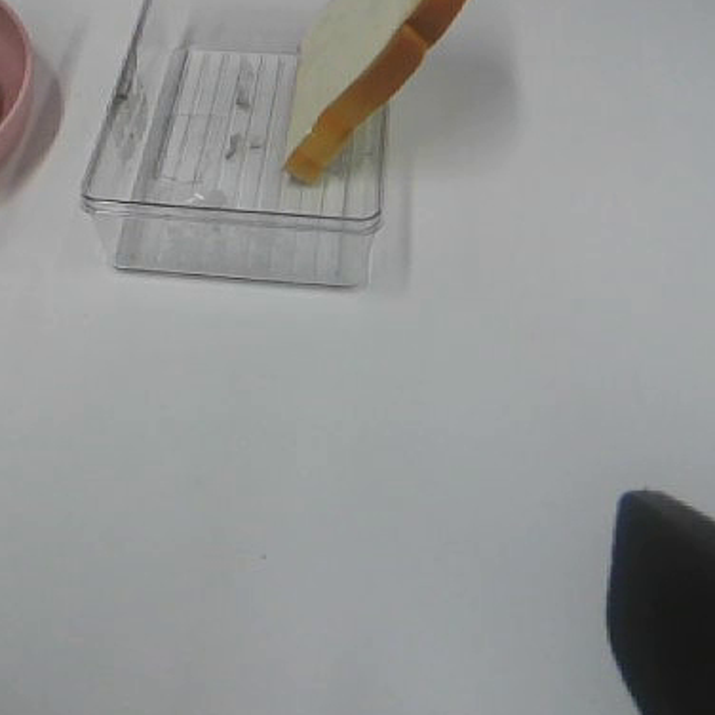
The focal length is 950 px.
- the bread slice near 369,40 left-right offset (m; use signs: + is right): +0.067
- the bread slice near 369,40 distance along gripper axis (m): 0.344
